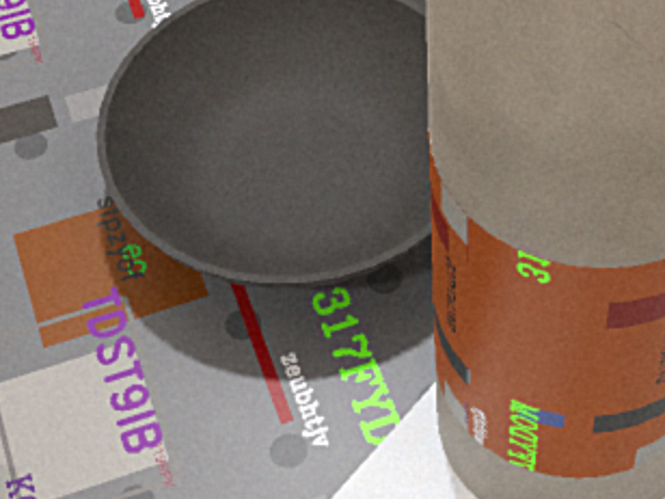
Is it the case that the bowl seen at (275, 132) is closer to the camera than the bottle seen at (601, 87)?
no
Is it the case that the spot at pixel (659, 325) is closer to the camera than the spot at pixel (262, 497)?
yes
Is it the case that the spot at pixel (448, 255) is closer to the camera than the spot at pixel (109, 91)?
yes
Is it the case that the spot at pixel (527, 52) is closer to the camera than the spot at pixel (178, 214)?
yes
What's the depth to the spot at pixel (236, 312)?
around 59.7 cm
Please compute the straight-line distance between the bowl seen at (275, 132) and the bottle seen at (601, 87).
around 29.2 cm
